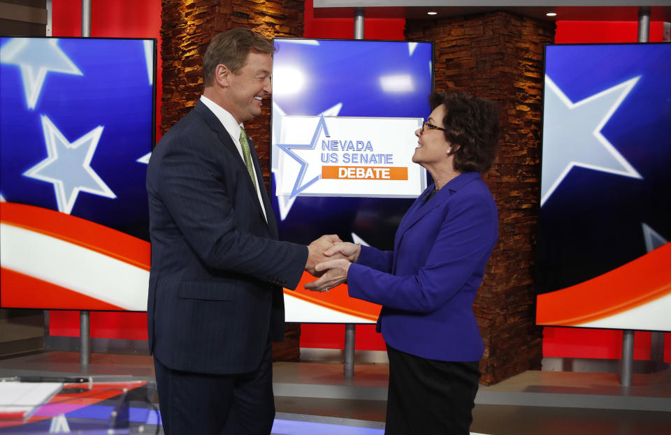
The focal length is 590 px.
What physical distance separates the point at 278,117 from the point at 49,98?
1502 mm

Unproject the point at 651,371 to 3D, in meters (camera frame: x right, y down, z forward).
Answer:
(2.32, 1.13, 4.31)

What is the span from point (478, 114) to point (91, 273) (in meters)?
2.92

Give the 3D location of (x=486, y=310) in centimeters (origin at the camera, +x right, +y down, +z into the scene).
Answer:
(103, 64, 401)

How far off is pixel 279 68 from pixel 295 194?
2.64 feet

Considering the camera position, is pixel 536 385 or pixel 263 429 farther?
pixel 536 385

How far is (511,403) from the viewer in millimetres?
3873

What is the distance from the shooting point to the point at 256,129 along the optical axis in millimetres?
3969

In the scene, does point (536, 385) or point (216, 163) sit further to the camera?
point (536, 385)

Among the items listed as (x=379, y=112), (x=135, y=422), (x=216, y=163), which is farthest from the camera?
(x=379, y=112)

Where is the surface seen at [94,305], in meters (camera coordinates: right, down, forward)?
(-1.60, 0.58, 3.89)

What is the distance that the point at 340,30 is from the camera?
4.49m

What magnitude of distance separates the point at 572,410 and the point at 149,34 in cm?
407

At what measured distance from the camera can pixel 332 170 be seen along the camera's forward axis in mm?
3705

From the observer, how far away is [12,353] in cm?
440

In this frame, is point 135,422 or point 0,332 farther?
point 0,332

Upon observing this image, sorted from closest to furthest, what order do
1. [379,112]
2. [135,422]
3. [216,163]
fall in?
1. [135,422]
2. [216,163]
3. [379,112]

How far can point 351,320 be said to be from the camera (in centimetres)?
382

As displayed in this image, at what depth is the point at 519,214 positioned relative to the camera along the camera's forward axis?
4109 millimetres

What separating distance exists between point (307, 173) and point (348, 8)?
117 centimetres

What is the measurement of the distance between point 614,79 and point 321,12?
196 centimetres

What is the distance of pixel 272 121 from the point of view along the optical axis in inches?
146

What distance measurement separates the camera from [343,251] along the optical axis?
2211 millimetres
